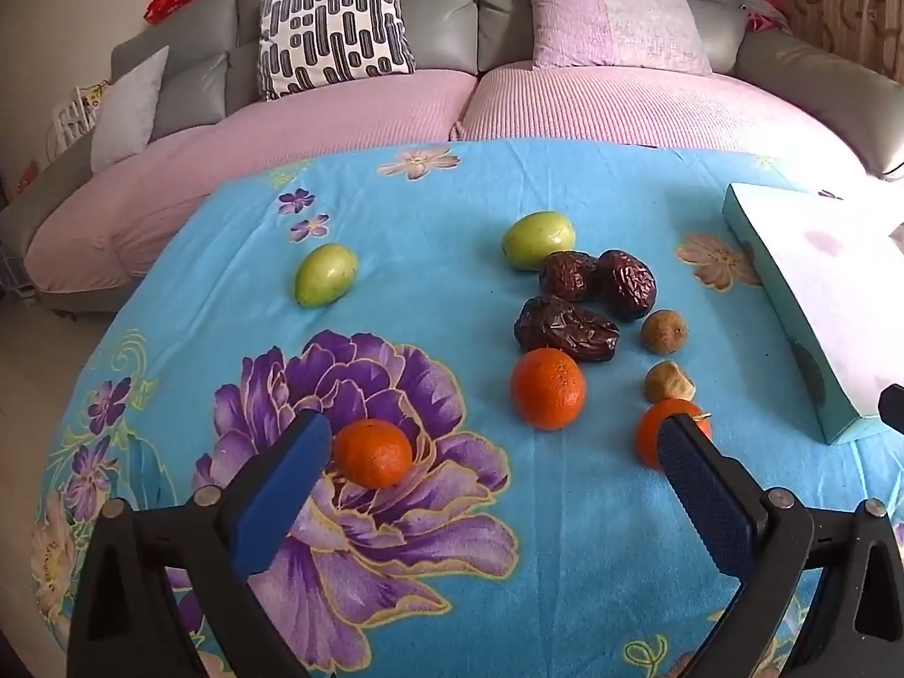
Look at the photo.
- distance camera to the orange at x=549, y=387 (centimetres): 16.6
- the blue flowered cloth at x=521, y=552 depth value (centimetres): 14.0
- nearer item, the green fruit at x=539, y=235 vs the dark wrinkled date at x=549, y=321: dark wrinkled date
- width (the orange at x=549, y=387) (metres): 0.034
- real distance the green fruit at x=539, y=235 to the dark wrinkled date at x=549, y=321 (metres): 0.078
